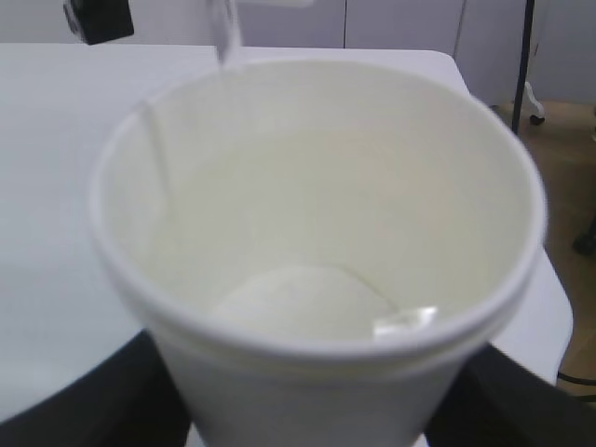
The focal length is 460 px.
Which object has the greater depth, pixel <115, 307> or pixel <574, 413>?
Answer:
pixel <115, 307>
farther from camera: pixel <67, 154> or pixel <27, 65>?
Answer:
pixel <27, 65>
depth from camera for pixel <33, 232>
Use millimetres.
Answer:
230 millimeters
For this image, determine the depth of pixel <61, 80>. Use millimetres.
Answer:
399 millimeters
